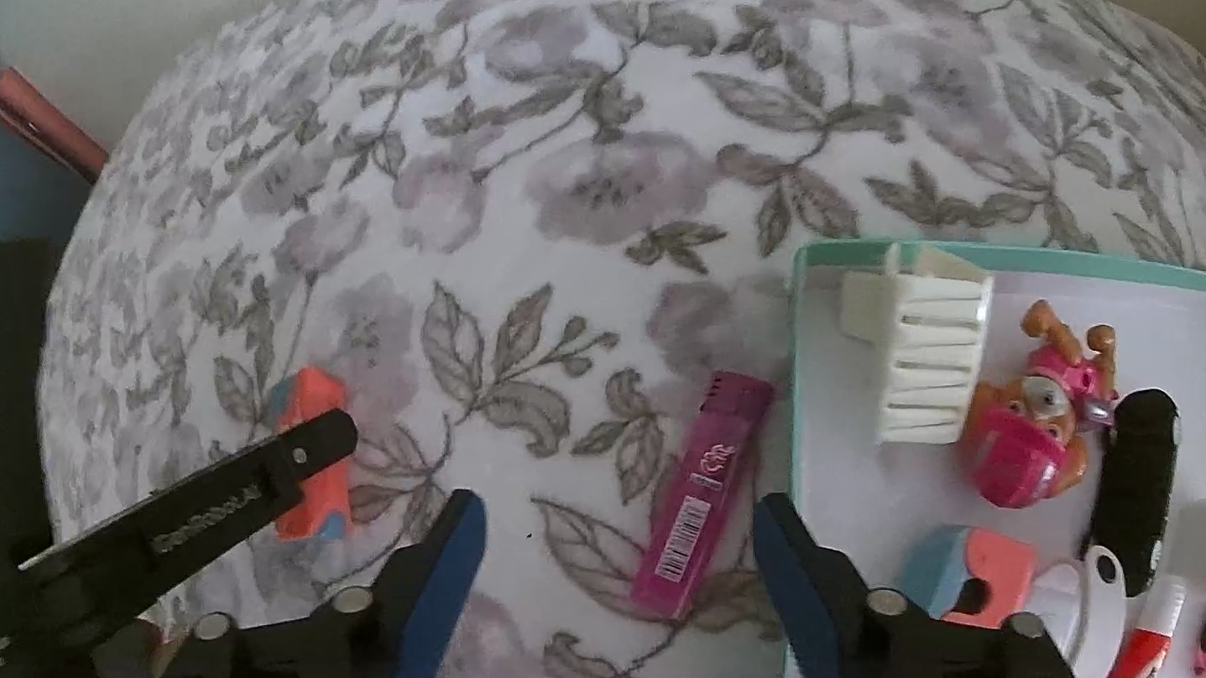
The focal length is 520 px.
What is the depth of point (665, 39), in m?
0.21
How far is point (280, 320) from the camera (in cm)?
22.1
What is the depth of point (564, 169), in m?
0.21
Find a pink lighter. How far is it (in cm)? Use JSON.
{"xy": [704, 493], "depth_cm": 15.1}
